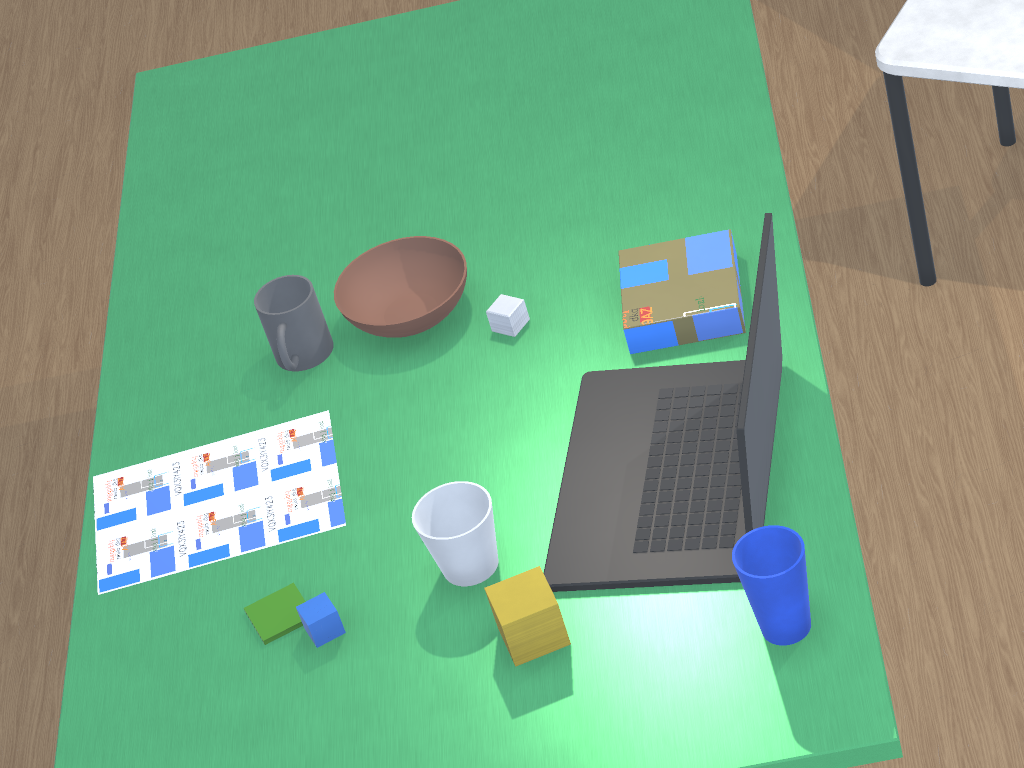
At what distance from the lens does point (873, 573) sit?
395.9cm

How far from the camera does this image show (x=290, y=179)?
3.62 metres

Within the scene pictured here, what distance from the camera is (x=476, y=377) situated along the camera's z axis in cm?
321.5

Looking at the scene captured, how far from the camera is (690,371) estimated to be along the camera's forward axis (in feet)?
10.22

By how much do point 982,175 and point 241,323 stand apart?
5.514 feet

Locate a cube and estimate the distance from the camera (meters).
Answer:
(507,315), 3.234 meters

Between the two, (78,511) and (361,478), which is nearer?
(361,478)

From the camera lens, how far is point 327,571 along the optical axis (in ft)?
9.91

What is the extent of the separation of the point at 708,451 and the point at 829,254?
159.1cm

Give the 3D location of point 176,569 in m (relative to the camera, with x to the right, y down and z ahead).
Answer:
(-0.385, 0.213, 3.083)

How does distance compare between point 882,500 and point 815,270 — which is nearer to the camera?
point 882,500

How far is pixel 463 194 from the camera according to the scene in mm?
3500

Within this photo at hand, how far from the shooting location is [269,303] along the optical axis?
330.9 cm

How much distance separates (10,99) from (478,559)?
9.494 ft

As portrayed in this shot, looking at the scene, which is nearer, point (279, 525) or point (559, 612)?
point (559, 612)

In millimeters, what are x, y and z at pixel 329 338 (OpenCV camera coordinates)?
(-225, -56, 3311)

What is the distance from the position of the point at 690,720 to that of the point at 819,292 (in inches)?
72.29

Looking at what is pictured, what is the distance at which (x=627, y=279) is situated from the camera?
322.1 cm
